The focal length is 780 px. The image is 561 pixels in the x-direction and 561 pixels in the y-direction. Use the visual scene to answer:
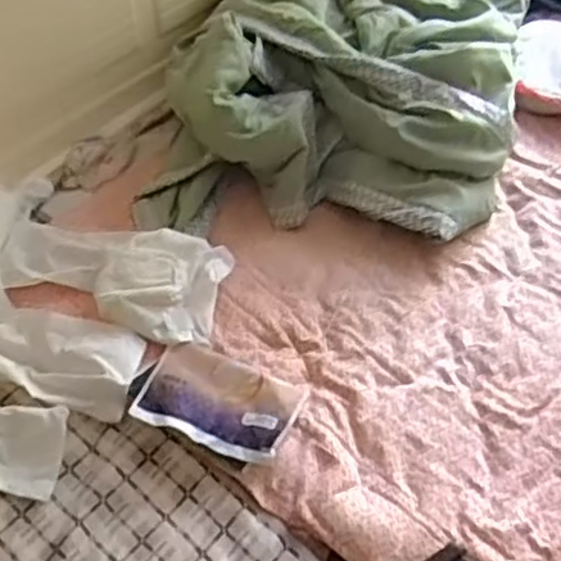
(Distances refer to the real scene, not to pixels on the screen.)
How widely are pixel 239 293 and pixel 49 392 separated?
12.36 inches

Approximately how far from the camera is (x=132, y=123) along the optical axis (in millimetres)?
1490

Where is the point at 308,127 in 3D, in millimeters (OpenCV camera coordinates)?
(44, -239, 1270)

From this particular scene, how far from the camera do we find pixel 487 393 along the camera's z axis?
105.6 cm

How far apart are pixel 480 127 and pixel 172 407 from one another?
0.662 m

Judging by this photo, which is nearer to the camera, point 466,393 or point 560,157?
point 466,393

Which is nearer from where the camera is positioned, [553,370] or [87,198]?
[553,370]

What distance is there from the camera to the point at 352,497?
925mm

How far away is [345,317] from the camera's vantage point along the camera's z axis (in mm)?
1152

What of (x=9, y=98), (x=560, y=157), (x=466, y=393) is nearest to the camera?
(x=466, y=393)

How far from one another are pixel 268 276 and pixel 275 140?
21.1 centimetres

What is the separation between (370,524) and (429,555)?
74mm

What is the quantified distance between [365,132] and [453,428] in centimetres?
51.7

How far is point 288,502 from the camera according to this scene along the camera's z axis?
921mm

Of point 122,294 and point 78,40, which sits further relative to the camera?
point 78,40

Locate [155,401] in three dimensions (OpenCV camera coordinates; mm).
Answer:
(-160, 155, 995)

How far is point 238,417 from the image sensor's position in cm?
98.2

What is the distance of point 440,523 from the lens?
907mm

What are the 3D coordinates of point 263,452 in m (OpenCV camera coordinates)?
(-0.021, 0.213, 0.955)

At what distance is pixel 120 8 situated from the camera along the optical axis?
1.381 meters

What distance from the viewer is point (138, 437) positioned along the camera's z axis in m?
0.989

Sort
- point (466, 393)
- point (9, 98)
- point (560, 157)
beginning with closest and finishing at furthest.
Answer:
point (466, 393) < point (9, 98) < point (560, 157)

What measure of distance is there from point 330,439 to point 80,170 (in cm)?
69.4
